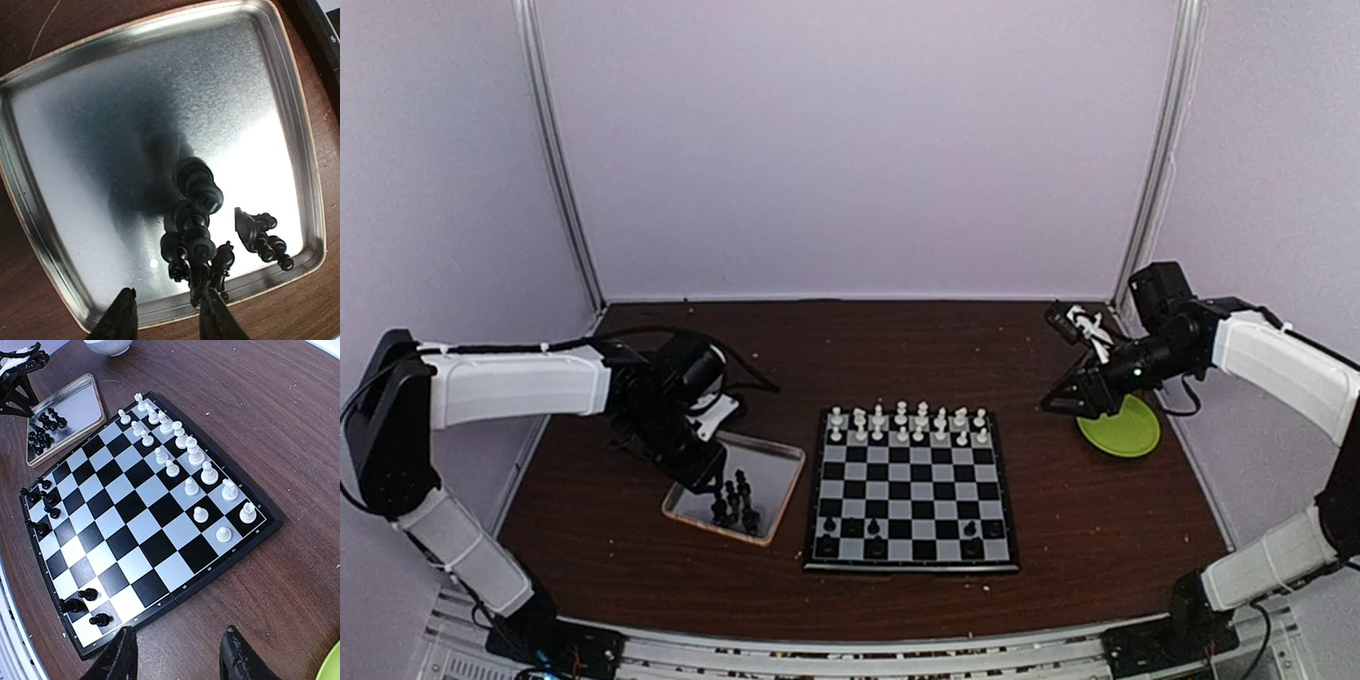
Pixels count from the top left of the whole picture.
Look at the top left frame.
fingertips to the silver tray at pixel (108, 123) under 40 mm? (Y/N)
N.
